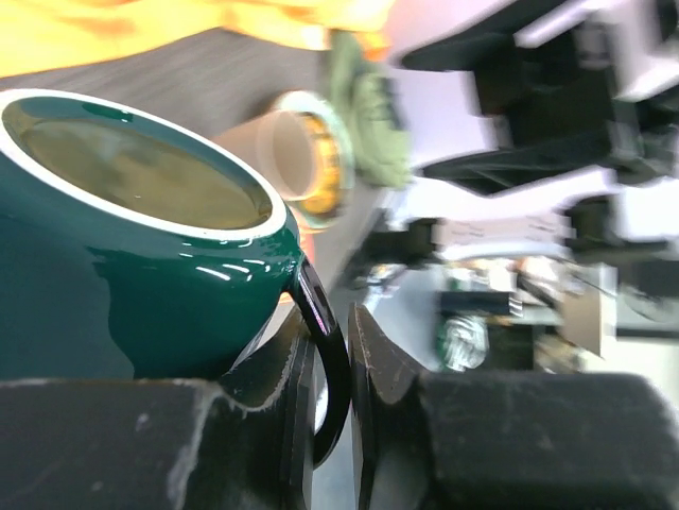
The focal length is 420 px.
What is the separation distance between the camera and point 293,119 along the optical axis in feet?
1.35

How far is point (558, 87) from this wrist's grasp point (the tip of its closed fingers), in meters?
0.24

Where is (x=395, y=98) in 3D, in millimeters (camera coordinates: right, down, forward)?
(107, -311, 813)

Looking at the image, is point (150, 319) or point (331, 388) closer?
point (150, 319)

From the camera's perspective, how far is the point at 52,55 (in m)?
0.33

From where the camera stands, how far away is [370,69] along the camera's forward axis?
0.76 metres

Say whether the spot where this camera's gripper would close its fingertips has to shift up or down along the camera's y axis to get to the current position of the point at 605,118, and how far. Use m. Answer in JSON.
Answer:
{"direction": "up", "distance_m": 0.105}

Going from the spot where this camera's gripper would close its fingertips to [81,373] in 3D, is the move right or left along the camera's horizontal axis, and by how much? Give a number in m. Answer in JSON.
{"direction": "left", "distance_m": 0.059}

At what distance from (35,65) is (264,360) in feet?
1.20

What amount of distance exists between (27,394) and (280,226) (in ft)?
0.27

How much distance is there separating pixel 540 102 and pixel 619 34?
56 millimetres

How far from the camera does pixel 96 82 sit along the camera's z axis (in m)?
0.36

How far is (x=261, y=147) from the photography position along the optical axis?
36.8cm

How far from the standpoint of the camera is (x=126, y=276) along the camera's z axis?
8.6 cm

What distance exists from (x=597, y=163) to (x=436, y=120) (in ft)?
2.33

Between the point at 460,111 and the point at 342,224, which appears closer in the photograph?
the point at 342,224

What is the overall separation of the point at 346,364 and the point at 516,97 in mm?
268

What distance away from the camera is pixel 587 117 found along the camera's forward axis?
0.27 metres

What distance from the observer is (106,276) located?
0.09 metres

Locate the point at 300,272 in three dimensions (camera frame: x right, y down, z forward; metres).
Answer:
(-0.010, 0.004, 0.110)

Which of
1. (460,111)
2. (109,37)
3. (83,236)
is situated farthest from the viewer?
(460,111)

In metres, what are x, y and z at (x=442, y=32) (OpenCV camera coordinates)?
(0.200, -0.437, 0.805)

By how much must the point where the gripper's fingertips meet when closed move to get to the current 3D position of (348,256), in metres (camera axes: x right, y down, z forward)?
(0.018, -0.020, 0.587)

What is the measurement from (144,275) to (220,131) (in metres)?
0.44

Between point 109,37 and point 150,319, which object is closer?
point 150,319

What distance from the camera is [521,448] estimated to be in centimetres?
3.1

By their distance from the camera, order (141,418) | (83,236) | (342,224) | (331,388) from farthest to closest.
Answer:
(342,224) > (331,388) > (83,236) > (141,418)
